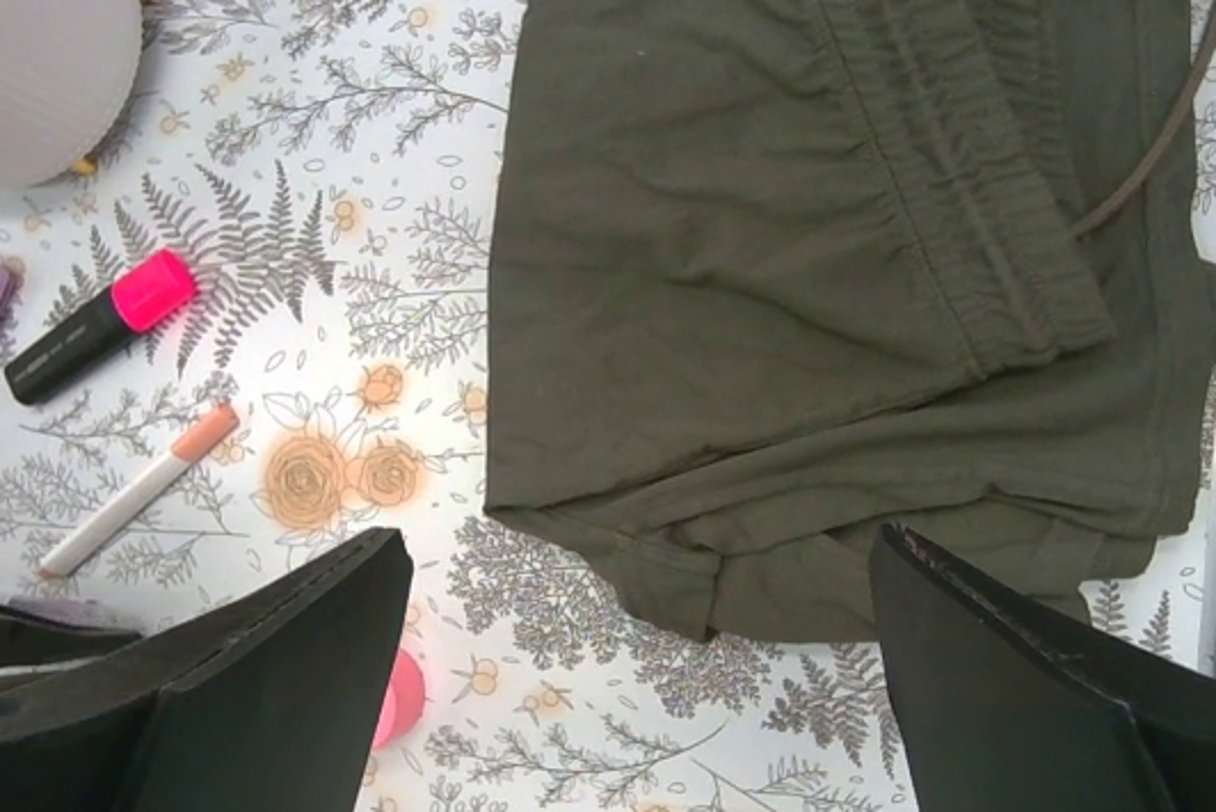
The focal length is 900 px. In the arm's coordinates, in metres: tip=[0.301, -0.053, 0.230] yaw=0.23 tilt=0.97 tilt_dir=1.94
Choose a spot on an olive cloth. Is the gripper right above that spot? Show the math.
Olive cloth: at (805, 312)
Going straight down, the gripper lands at: (746, 526)
Offset right in the picture ~ 0.024 m
Offset up in the picture ~ 0.080 m
Picture right, in the arm's axes = (cos(yaw), sin(yaw)) = (cos(0.23), sin(0.23)) = (0.974, 0.228)
Picture up, in the arm's axes = (-sin(yaw), cos(yaw)) = (-0.228, 0.974)
Move = offset right * picture right + offset up * picture up = 0.024 * (0.974, 0.228) + 0.080 * (-0.228, 0.974) = (0.005, 0.083) m
Goal = tip + move = (0.301, -0.053) + (0.005, 0.083) = (0.306, 0.030) m
Length of the move = sqrt(0.005**2 + 0.083**2) = 0.083 m
Lined up (within 0.02 m)? 0.083 >= 0.02, so no
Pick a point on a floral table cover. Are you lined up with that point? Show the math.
Floral table cover: at (611, 792)
Going straight down, the gripper lands at: (746, 526)
Offset right in the picture ~ -0.057 m
Offset up in the picture ~ -0.109 m
Picture right, in the arm's axes = (cos(yaw), sin(yaw)) = (cos(0.23), sin(0.23)) = (0.974, 0.228)
Picture up, in the arm's axes = (-sin(yaw), cos(yaw)) = (-0.228, 0.974)
Move = offset right * picture right + offset up * picture up = -0.057 * (0.974, 0.228) + (-0.109) * (-0.228, 0.974) = (-0.031, -0.119) m
Goal = tip + move = (0.301, -0.053) + (-0.031, -0.119) = (0.270, -0.172) m
Length of the move = sqrt((-0.031)**2 + (-0.119)**2) = 0.123 m
Lined up (within 0.02 m)? 0.123 >= 0.02, so no
